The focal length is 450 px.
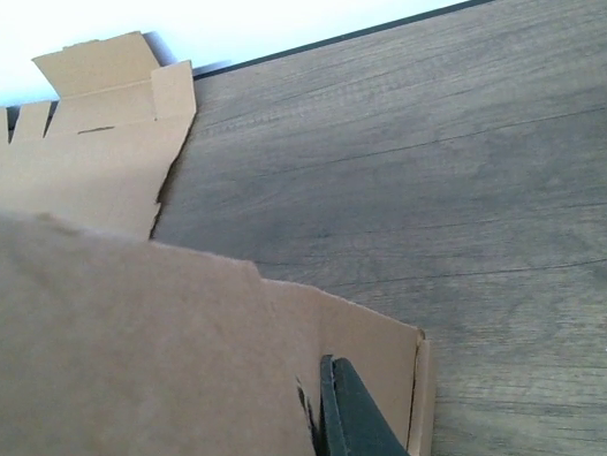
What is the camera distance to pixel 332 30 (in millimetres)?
509

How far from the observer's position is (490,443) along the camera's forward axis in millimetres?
242

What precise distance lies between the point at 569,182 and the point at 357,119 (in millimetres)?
182

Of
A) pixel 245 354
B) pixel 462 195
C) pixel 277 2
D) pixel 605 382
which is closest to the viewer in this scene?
pixel 245 354

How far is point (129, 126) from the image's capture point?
528 millimetres

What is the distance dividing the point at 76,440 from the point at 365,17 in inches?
20.59

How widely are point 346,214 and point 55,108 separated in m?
0.47

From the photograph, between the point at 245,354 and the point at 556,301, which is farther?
the point at 556,301

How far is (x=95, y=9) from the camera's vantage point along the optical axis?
50.2 cm

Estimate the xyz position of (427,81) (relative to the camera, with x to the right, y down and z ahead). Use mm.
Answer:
(113, -133, 404)

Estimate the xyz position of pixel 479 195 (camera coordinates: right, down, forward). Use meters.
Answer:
(0.128, -0.024, 0.325)

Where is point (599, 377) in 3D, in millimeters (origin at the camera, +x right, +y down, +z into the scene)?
(160, 81, 240)

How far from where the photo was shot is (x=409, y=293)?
0.30m

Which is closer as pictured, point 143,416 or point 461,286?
point 143,416

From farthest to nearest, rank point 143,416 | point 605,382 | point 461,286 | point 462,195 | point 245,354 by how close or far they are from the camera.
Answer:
point 462,195
point 461,286
point 605,382
point 245,354
point 143,416

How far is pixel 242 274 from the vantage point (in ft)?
0.28

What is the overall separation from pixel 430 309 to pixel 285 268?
0.11 metres

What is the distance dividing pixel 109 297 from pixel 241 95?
1.517 feet

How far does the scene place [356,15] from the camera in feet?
1.61

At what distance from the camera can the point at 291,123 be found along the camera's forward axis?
437mm

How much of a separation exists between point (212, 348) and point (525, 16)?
454 mm

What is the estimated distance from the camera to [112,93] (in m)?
0.56

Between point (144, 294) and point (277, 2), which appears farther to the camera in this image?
point (277, 2)
